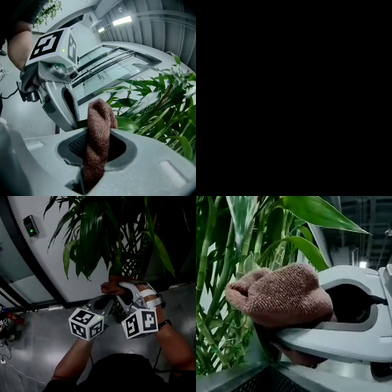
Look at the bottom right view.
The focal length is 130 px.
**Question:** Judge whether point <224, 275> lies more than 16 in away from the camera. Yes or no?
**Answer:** no

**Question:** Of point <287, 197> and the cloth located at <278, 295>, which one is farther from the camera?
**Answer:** point <287, 197>

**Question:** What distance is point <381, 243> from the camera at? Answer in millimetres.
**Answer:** 3077 mm

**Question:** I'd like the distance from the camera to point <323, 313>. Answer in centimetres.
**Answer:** 10.5 cm

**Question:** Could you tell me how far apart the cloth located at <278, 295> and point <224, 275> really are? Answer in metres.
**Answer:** 0.183 m

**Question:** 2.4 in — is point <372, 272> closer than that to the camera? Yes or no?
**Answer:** no

